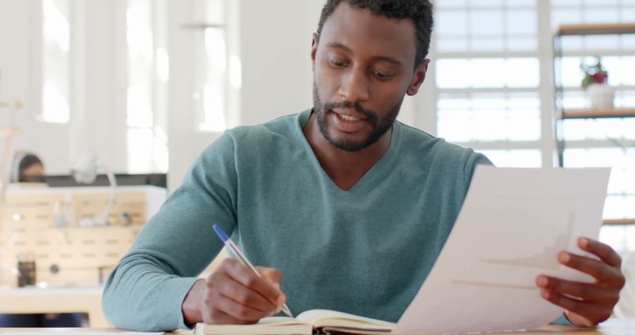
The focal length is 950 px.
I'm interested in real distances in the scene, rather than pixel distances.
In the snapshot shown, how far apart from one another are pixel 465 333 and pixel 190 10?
6994 millimetres

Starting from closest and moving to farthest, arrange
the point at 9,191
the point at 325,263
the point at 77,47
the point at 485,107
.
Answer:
the point at 325,263, the point at 9,191, the point at 77,47, the point at 485,107

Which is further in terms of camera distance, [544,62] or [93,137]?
[544,62]

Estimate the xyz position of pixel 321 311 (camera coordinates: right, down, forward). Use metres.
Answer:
(0.00, 0.16, 1.09)

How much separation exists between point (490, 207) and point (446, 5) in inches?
323

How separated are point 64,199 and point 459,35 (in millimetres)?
6151

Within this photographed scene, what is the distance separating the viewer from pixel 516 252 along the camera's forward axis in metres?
1.02

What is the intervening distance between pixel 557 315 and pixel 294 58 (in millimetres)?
7467

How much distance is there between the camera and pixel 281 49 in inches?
331

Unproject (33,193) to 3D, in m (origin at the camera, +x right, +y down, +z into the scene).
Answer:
(-1.01, 0.09, 3.38)

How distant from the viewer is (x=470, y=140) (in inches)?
348

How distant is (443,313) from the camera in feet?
3.35

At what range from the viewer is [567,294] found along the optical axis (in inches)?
42.7

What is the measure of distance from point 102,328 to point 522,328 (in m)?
0.50

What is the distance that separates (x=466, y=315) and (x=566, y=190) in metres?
0.17

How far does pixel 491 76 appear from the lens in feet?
29.2

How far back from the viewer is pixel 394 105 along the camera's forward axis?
54.6 inches

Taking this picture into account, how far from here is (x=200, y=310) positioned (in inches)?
42.0

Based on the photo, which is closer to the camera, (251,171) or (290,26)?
(251,171)

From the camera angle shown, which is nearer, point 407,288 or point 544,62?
point 407,288

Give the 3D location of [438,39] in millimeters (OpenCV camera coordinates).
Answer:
(1133, -1202, 8924)

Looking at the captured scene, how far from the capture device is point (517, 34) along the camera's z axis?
8.94 metres

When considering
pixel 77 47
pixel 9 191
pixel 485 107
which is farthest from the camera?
pixel 485 107
